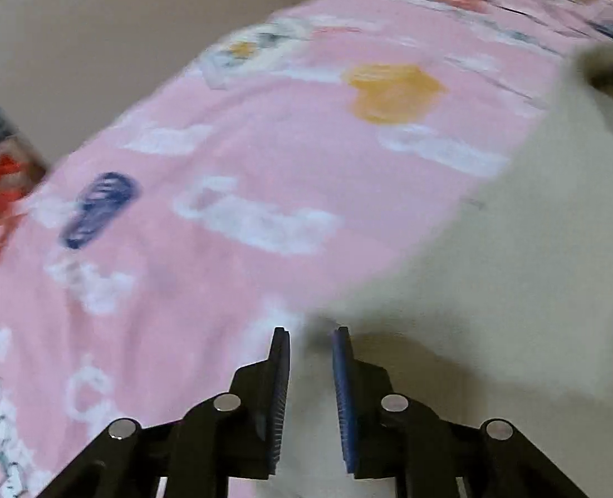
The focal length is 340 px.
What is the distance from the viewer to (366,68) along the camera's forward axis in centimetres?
41.9

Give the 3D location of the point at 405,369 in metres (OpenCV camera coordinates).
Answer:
(0.069, 0.084, 0.226)

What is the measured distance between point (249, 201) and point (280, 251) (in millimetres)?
70

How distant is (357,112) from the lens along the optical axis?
374mm

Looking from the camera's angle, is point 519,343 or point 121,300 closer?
point 519,343

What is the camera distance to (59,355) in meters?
0.28

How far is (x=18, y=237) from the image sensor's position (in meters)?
0.39

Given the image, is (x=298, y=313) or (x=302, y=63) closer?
(x=298, y=313)

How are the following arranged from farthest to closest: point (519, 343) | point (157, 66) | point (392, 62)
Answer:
point (157, 66) > point (392, 62) > point (519, 343)

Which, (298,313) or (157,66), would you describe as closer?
(298,313)

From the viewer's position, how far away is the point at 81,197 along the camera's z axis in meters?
0.40

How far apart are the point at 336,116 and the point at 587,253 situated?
1.000 ft

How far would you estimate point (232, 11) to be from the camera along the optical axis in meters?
1.05

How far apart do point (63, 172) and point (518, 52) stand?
0.76 metres

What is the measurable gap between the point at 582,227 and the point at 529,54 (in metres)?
0.34

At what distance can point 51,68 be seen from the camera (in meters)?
0.75

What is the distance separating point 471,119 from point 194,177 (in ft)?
1.06

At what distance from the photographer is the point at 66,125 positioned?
908 millimetres

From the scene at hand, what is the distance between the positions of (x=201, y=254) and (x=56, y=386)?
0.21 metres

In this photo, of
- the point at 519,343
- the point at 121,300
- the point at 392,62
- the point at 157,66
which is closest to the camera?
the point at 519,343

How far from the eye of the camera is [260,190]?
33.8 centimetres

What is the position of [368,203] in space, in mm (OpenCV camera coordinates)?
(56, -42, 308)

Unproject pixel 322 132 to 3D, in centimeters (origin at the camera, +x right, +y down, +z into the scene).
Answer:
(1.8, -12.9, 36.6)
